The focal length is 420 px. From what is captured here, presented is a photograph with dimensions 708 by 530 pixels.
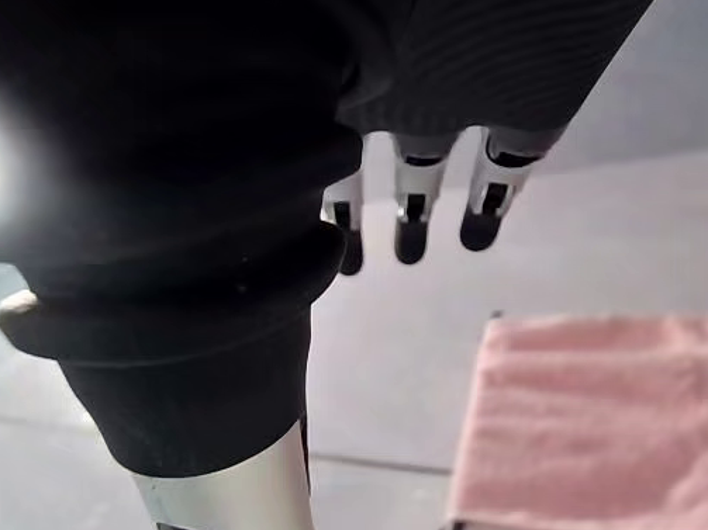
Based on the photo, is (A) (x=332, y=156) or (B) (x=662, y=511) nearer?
(A) (x=332, y=156)

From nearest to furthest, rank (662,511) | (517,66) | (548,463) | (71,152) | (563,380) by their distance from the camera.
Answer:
(71,152) < (517,66) < (662,511) < (548,463) < (563,380)

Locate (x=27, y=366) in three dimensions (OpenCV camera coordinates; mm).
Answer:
(-713, 225, 959)

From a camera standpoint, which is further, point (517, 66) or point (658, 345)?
point (658, 345)

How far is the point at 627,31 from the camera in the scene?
0.261 feet

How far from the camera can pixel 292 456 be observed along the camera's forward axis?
3.30 inches

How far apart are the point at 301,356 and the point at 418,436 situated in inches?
21.54

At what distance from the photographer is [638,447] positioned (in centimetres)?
40.2

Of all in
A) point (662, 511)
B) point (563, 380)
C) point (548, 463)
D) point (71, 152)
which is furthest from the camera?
point (563, 380)

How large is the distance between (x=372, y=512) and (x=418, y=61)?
55.2 centimetres

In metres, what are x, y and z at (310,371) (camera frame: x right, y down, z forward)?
(-0.078, 0.200, 0.782)

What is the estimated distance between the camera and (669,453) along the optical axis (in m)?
0.39

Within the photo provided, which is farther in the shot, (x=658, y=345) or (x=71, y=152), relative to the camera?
(x=658, y=345)

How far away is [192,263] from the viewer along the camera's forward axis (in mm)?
60

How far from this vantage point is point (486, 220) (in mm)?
191

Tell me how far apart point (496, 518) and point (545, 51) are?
1.466 feet

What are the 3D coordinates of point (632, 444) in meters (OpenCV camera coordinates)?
(0.286, 0.184, 0.406)

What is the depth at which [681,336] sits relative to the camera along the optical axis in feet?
1.57

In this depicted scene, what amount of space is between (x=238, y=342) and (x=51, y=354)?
27 millimetres

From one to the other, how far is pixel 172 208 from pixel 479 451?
485mm

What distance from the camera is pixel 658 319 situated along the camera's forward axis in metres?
0.52

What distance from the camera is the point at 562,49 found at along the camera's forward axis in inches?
2.77

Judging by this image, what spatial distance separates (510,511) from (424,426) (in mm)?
195
